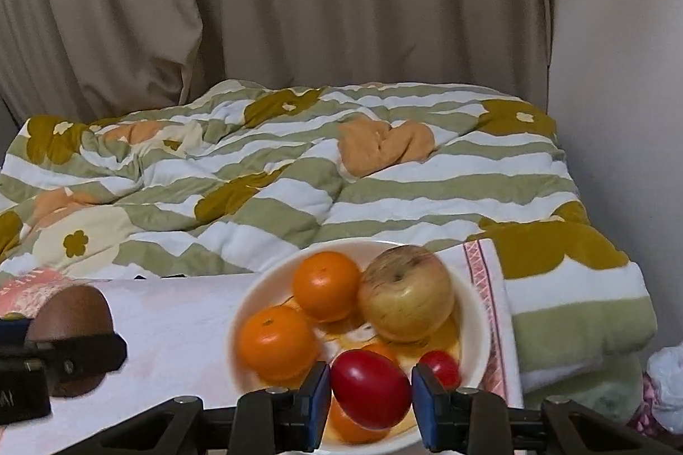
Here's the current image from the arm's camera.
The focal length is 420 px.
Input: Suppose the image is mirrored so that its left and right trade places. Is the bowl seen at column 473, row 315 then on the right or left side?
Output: left
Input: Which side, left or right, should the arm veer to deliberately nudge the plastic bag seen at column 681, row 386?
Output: right
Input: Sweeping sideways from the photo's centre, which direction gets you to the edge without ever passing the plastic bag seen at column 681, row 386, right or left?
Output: left
